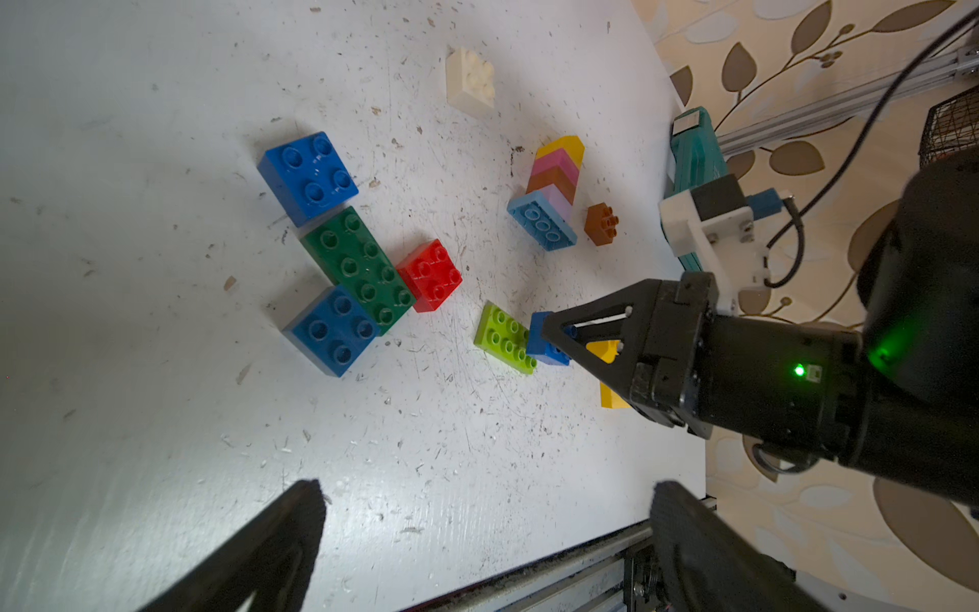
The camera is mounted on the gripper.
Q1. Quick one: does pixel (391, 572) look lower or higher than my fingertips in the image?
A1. lower

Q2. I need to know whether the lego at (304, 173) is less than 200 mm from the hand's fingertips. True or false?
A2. true

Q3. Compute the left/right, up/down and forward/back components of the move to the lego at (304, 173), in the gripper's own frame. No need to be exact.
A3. left: 9 cm / up: 7 cm / forward: 11 cm

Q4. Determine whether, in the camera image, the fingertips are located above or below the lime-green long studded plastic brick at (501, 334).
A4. below

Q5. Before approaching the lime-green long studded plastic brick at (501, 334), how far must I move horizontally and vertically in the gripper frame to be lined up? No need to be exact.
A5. right: 1 cm / down: 5 cm

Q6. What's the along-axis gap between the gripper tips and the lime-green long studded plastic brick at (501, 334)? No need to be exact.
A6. about 16 cm

